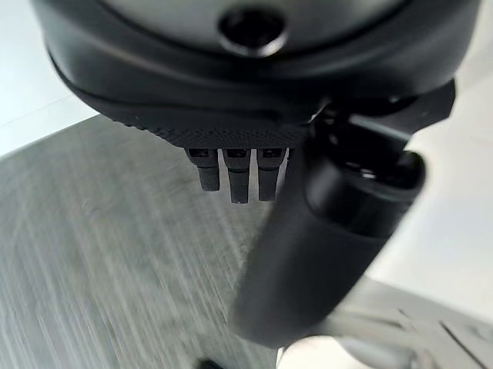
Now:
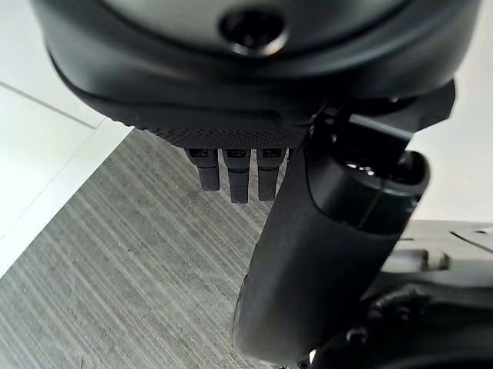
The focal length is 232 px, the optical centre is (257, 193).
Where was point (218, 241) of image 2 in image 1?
[189, 234]
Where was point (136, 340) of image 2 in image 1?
[66, 304]
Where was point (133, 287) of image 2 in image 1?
[83, 249]
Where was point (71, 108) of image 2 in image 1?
hidden
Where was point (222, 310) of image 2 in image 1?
[166, 304]
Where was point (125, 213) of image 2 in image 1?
[106, 171]
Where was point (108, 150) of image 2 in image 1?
hidden
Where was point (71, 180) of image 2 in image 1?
[62, 116]
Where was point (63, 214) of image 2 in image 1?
[39, 147]
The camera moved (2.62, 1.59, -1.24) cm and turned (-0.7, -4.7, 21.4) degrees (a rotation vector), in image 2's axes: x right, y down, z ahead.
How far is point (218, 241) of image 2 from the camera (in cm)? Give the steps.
In image 1: (189, 234)
Lens distortion: small
Corrected for the turn = (189, 234) rotated by (0.7, 4.7, -21.4) degrees = (228, 249)
Shift in x = 228 - 218 = 10 px
Pixels from centre = 228 - 257 = -29 px
Depth = (focal length · move right - pixels from centre · move ahead) / shift = (232 · 2.62 - (-29) · (-1.24)) / 10 = (607.84 - 35.96) / 10 = 571.88 / 10 = 57.2 cm
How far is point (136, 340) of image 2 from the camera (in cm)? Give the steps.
In image 1: (66, 304)
Lens distortion: small
Corrected for the turn = (66, 304) rotated by (0.7, 4.7, -21.4) degrees = (145, 350)
Shift in y = 350 - 340 = 10 px
Pixels from centre = 350 - 193 = 157 px
Depth = (focal length · move down - pixels from centre · move ahead) / shift = (232 · 1.59 - 157 · (-1.24)) / 10 = (368.88 - (-194.68)) / 10 = 563.56 / 10 = 56.4 cm
